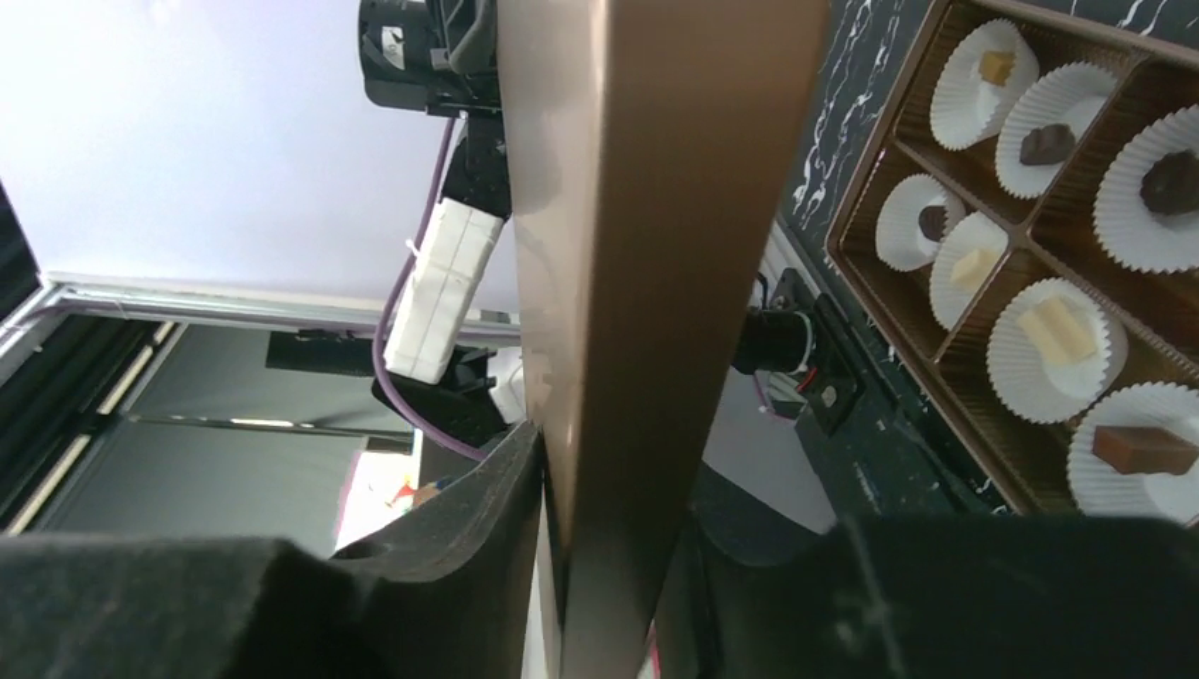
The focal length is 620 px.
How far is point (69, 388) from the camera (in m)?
2.804
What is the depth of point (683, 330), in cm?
6.2
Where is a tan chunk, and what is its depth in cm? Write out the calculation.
Position in the image: (1059, 335)
Endpoints: (1038, 304), (1078, 361)
Size in the image = sqrt((1078 - 1038)^2 + (361 - 304)^2) = 70 px
Actual size ≈ 3.6 cm
Depth = focal length * actual size / size in the image = 620 * 3.6 / 70 = 31.9 cm
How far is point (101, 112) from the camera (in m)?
0.723
